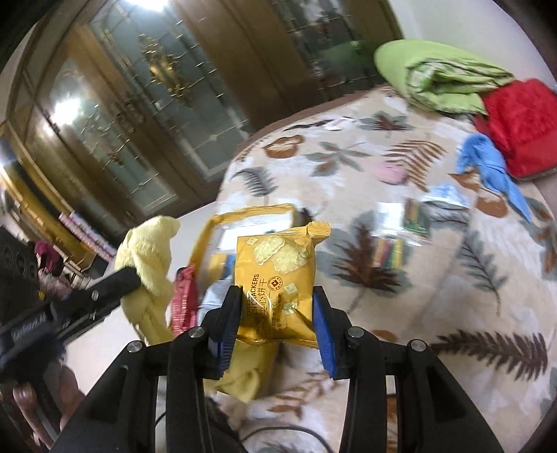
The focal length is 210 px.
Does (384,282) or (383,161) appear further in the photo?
(383,161)

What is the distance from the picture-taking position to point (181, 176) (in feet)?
4.566

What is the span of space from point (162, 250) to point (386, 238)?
11.02 inches

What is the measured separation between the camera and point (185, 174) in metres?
1.375

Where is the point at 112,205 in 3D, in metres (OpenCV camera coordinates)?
(-1.583, -0.294, 1.629)

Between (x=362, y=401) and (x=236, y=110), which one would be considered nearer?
(x=362, y=401)

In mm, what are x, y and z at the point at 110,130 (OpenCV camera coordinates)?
(-1185, -753, 1048)

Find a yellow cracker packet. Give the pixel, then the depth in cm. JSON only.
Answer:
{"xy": [275, 272], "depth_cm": 11.3}

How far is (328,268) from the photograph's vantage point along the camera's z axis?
0.296 m

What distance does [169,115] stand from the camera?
1036 millimetres

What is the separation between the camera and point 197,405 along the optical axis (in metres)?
0.042

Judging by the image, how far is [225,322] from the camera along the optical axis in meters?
0.085

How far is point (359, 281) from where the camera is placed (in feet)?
0.866

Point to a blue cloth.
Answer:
[487,164]

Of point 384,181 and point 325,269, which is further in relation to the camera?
point 384,181

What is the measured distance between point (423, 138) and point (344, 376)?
494 millimetres

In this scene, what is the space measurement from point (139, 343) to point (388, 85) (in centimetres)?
85.6

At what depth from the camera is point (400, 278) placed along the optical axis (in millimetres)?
238

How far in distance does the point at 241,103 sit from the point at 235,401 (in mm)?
1233
